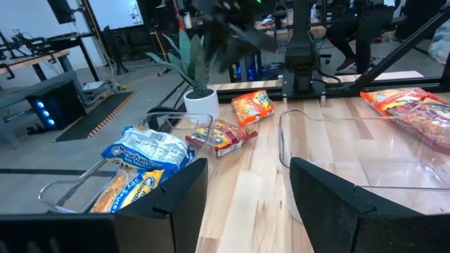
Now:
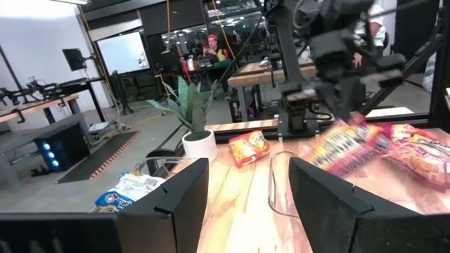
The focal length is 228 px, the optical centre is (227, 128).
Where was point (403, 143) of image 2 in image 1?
[414, 106]
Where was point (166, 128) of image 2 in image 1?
[162, 90]
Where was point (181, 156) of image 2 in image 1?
[184, 112]
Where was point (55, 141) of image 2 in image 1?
[48, 99]
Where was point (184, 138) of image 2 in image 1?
[185, 96]
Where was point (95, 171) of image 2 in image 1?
[92, 131]
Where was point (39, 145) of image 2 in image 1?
[32, 103]
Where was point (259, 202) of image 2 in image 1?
[265, 161]
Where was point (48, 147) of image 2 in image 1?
[42, 105]
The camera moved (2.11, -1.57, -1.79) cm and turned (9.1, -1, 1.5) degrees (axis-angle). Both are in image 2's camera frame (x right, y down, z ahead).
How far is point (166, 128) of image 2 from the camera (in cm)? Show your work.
Same point in image 1: (162, 90)
Lens distortion: small
Without the rotation = (162, 90) rotated by (-9.1, 1, -1.5) degrees = (167, 128)
Shift in x = 167 − 166 = 1 px, too small to triangulate
Estimated depth ≈ 374.2 cm
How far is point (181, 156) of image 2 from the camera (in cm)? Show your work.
Same point in image 1: (184, 112)
Lens distortion: small
Without the rotation = (184, 112) rotated by (-9.1, 1, -1.5) degrees = (188, 149)
Shift in x = 188 − 181 = 7 px, too small to triangulate
Estimated depth ≈ 73.9 cm
